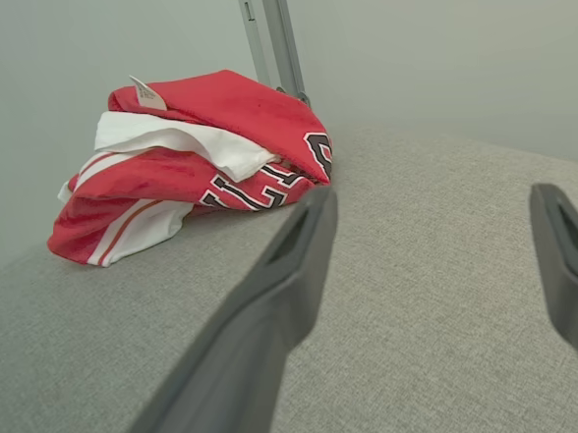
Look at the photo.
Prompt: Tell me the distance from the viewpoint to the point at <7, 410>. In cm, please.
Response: 34.7 cm

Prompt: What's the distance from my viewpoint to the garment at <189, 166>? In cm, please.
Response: 42.5 cm

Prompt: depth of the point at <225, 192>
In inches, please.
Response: 16.8 in

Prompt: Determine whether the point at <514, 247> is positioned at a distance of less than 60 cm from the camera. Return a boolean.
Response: True

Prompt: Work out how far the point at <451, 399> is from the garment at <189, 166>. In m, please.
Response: 0.276 m

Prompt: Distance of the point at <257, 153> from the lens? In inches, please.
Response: 17.1 in

